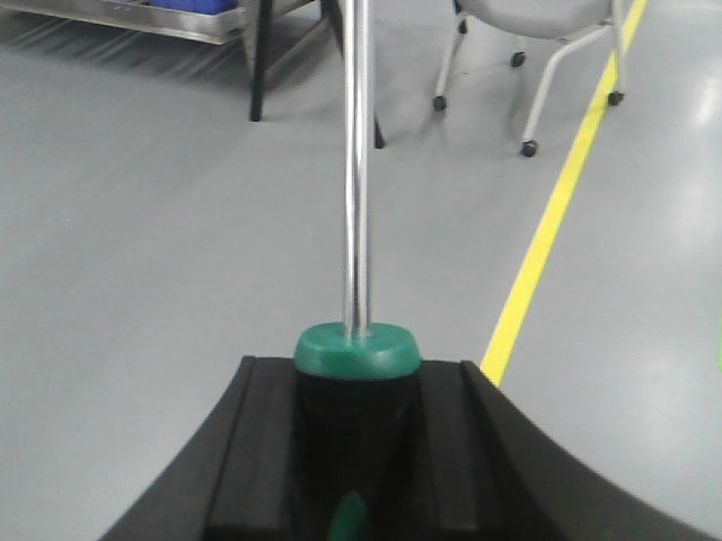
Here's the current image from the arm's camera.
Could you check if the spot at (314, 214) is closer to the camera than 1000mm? No.
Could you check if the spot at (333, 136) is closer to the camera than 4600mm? Yes.
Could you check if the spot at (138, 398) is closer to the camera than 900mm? No.
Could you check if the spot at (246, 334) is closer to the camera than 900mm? No.
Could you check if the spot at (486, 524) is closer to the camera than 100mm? Yes.
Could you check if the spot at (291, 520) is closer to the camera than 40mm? No.
